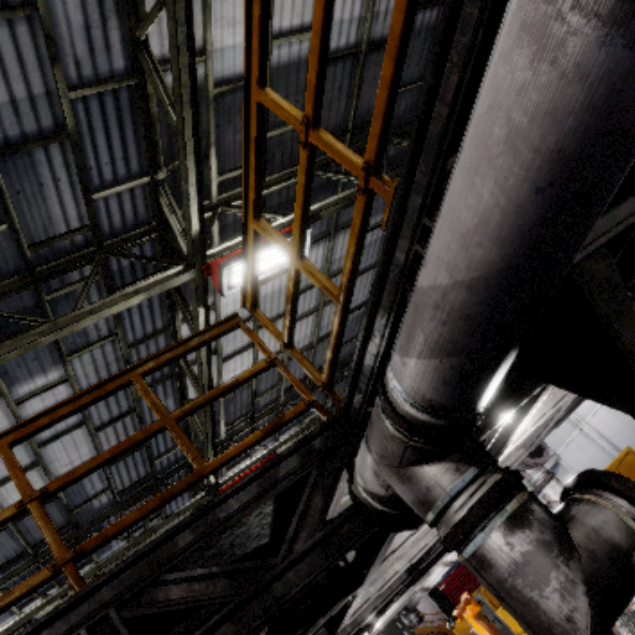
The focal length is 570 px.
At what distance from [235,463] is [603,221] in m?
14.8

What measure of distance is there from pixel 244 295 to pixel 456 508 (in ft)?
8.90

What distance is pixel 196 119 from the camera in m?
6.51

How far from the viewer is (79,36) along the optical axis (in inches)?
248

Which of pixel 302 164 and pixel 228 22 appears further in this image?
pixel 228 22

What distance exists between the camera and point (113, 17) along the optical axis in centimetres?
639

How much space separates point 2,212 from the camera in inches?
277

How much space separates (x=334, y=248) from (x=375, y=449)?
32.2 ft

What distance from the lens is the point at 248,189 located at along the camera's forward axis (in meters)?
4.04

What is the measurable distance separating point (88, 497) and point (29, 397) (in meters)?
4.21

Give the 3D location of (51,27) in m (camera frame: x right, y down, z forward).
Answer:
(-2.74, -2.98, 5.98)

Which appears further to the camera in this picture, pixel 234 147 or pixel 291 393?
pixel 291 393

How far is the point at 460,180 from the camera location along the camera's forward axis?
1.81 metres

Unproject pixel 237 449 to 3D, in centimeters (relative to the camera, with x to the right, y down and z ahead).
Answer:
(-57, 95, 417)

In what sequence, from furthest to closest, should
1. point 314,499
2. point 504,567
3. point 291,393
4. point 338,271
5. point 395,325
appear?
1. point 291,393
2. point 338,271
3. point 314,499
4. point 395,325
5. point 504,567

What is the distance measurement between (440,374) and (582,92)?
120 cm

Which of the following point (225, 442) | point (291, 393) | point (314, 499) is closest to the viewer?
point (314, 499)

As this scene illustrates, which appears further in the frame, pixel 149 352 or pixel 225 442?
pixel 225 442

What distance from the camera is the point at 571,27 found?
1.32 meters

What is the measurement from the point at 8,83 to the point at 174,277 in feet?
9.85

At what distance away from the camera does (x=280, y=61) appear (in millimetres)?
8282

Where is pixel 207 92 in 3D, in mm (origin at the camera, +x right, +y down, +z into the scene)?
(-1473, -3021, 7744)

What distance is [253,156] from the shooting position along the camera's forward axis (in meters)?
3.80
